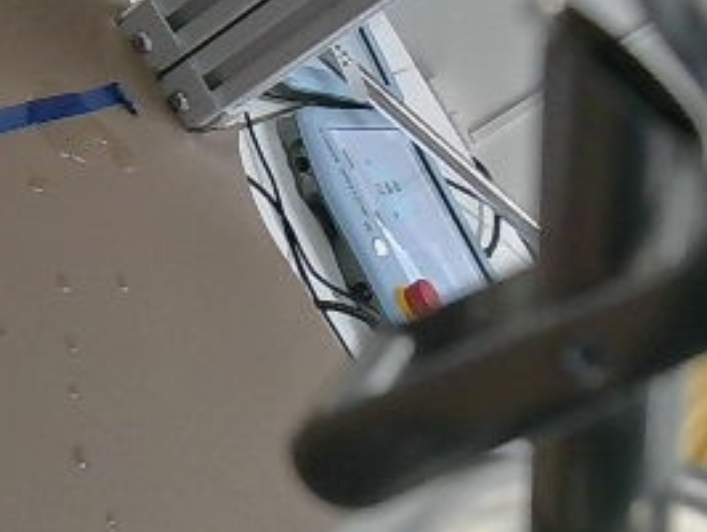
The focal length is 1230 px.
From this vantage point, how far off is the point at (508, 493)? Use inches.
7.1 in
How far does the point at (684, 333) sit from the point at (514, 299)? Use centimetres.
2.2 cm
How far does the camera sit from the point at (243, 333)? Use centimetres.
57.3 cm
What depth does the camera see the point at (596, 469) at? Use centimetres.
15.0 cm
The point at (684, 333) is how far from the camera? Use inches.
5.2 in
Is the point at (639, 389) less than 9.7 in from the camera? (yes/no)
yes
